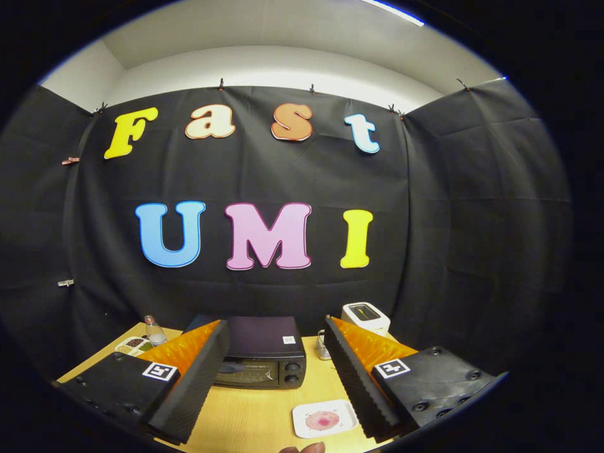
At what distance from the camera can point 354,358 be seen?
81mm

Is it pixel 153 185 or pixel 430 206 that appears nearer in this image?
pixel 153 185

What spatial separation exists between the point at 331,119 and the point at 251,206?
62.2 cm

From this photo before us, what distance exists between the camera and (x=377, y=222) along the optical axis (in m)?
0.91

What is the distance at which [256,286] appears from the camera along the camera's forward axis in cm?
77.6

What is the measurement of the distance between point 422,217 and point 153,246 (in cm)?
130.4

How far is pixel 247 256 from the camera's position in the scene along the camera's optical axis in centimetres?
76.5

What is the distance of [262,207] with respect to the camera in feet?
2.54

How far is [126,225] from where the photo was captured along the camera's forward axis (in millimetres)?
630

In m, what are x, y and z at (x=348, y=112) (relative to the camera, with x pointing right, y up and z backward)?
(0.265, 0.679, -0.882)

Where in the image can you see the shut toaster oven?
[260, 358]

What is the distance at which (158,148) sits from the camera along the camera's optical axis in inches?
25.67

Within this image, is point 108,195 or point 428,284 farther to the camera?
point 428,284

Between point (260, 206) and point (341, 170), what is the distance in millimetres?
400

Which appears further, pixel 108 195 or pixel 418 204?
pixel 418 204

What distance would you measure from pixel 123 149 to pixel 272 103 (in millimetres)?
753

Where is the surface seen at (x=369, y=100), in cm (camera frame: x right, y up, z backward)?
(43.7, 86.1, -93.9)

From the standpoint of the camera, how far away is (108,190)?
1.930 ft
